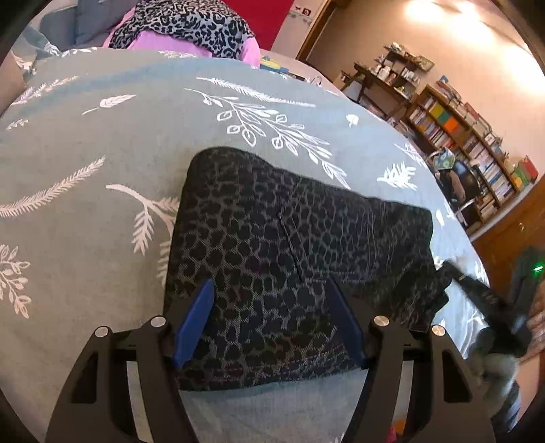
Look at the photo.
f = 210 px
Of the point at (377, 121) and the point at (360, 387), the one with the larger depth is the point at (377, 121).
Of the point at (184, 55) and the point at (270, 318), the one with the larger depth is the point at (184, 55).
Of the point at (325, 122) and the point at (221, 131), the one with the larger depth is the point at (325, 122).
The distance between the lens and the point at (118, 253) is 138 millimetres.
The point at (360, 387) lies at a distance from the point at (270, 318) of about 130 millimetres.
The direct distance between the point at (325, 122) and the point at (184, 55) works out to 417 millimetres.
